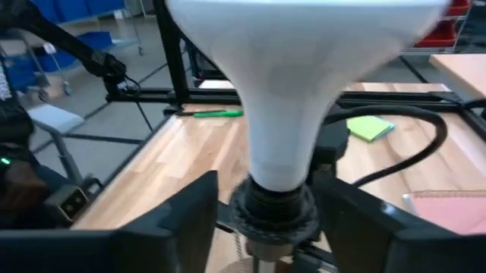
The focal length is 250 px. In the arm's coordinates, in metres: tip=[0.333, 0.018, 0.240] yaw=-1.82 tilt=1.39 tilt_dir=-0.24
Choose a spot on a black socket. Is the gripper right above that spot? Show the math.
Black socket: pixel (273, 208)
Going straight down, the gripper lands: below the image
Error right in the image ≈ 0.004 m
Error up in the image ≈ 0.021 m
Image right, in the arm's axes = (cos(yaw), sin(yaw)) = (cos(-1.82), sin(-1.82)) = (-0.247, -0.969)
Image up, in the arm's axes = (-sin(yaw), cos(yaw)) = (0.969, -0.247)
Move = error right · image right + error up · image up = 0.004 · (-0.247, -0.969) + 0.021 · (0.969, -0.247) = (0.019, -0.009) m
Target = tip + move = (0.333, 0.018) + (0.019, -0.009) = (0.352, 0.009) m
Length of the move = √(0.019² + (-0.009)²) = 0.021 m
Lined up (within 0.02 m)? 0.021 ≥ 0.02, so no
